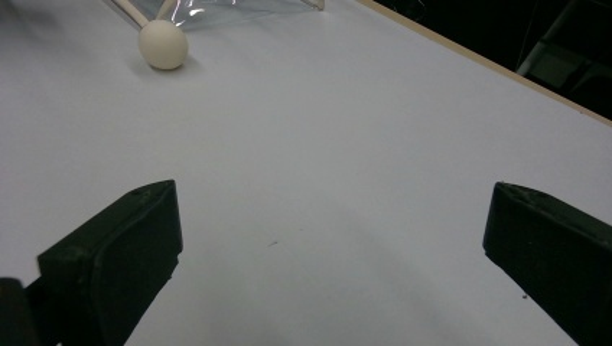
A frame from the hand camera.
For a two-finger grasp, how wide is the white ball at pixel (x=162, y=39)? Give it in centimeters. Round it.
4 centimeters
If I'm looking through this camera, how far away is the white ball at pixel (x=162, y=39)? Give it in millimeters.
253 millimeters
